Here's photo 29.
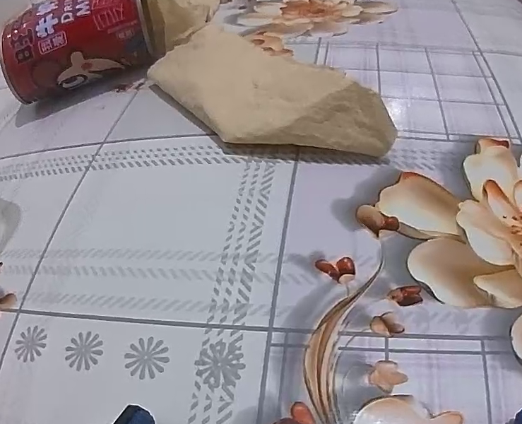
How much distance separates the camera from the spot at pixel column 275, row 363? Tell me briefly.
11.8 centimeters, roughly.
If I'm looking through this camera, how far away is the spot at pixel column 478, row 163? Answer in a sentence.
It's about 16.2 centimeters away.
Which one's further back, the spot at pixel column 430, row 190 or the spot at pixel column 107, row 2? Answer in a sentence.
The spot at pixel column 107, row 2 is deeper.
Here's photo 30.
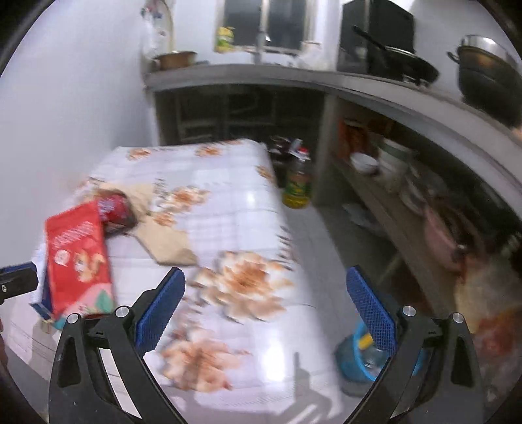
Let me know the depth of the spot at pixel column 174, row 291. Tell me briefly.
Close to 9.0 centimeters.
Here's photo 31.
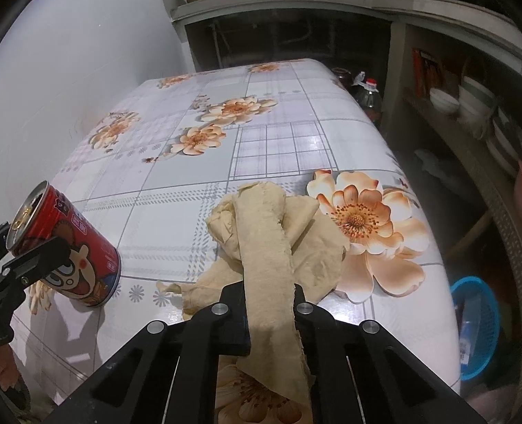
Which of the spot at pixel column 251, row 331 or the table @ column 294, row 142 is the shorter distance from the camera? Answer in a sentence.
The closer one is the spot at pixel column 251, row 331.
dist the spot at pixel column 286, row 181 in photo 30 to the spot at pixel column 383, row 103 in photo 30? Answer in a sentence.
It's about 70.4 centimeters.
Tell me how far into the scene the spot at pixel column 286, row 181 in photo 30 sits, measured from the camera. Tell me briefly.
About 110.8 centimeters from the camera.
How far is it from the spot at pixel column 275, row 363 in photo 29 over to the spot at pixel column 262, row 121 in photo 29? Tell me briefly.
9.8 centimeters
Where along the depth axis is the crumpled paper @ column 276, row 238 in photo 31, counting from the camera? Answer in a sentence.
It's roughly 8.5 centimeters from the lens.
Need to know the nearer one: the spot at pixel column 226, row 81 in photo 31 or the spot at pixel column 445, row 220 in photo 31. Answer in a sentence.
The spot at pixel column 226, row 81 in photo 31 is closer.
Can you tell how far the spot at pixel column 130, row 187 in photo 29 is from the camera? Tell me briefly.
18.1 centimeters.
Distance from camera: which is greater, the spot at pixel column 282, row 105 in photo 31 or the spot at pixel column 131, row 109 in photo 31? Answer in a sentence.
The spot at pixel column 131, row 109 in photo 31 is further.
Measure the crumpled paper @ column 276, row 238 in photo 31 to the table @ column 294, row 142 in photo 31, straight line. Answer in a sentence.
I'd say 15.6 centimeters.
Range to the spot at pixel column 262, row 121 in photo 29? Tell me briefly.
17.5 centimeters or so.
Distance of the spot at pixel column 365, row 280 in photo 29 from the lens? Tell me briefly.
Roughly 13.2 centimeters from the viewpoint.
